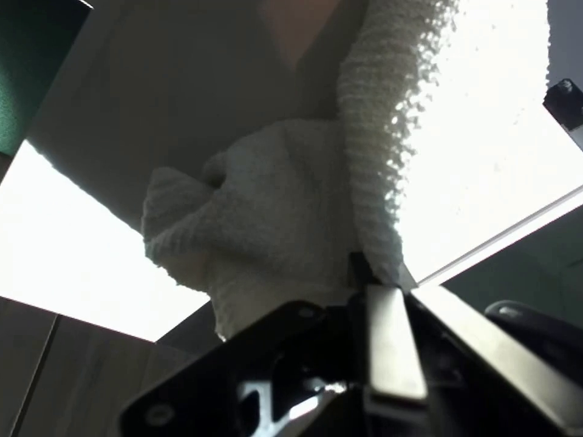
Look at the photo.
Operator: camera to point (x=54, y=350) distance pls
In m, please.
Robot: Somewhere near 0.63 meters.
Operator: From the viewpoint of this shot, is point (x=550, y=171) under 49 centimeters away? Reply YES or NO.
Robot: YES
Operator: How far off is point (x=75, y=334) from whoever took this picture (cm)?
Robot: Roughly 66 centimeters from the viewpoint.
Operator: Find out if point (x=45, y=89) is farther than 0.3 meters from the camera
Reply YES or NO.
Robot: YES
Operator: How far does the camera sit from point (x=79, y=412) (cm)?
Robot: Depth: 61 centimeters.
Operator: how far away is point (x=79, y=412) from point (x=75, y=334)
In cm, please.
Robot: That's roughly 11 centimeters.
